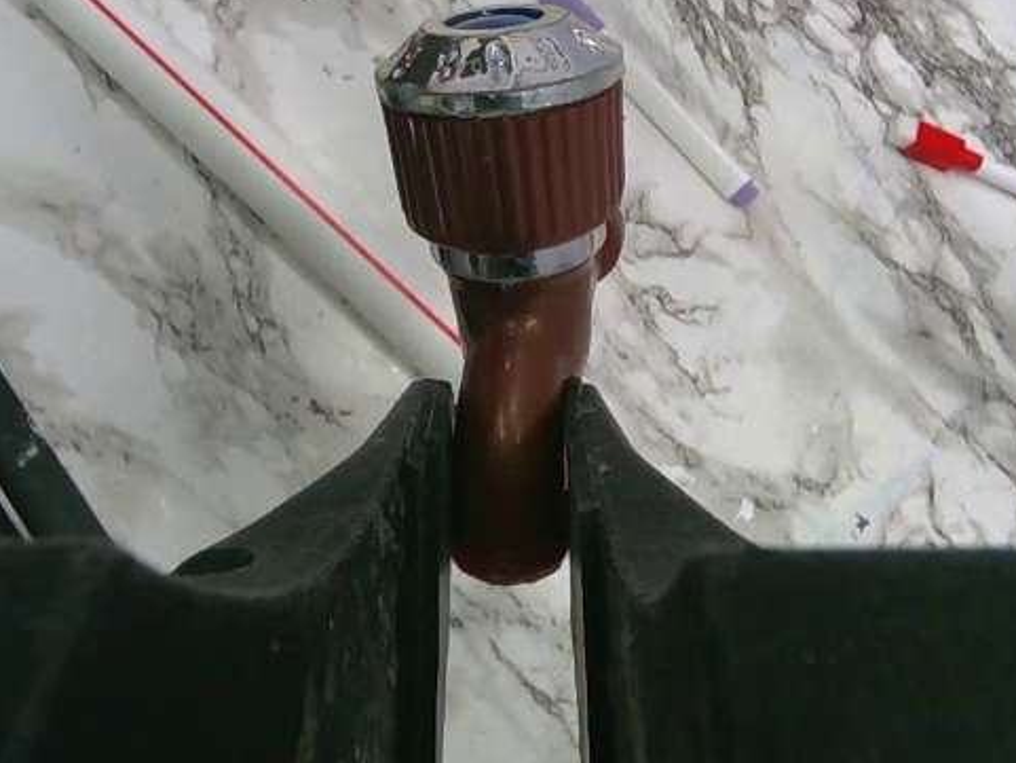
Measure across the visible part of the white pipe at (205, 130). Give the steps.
Physical size ≈ 2.4 cm
Endpoints: (189, 148), (237, 98)
Size in pixels = √((237 − 189)² + (148 − 98)²) = 69 px
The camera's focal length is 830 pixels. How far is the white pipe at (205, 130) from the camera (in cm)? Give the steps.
Distance = focal length × physical size ÷ size in pixels = 830 × 2.4 ÷ 69 = 28.9 cm
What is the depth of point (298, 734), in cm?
6.2
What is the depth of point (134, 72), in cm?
28.4
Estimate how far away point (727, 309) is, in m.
0.323
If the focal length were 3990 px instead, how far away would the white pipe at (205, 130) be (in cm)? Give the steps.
Distance = focal length × physical size ÷ size in pixels = 3990 × 2.4 ÷ 69 = 138.8 cm
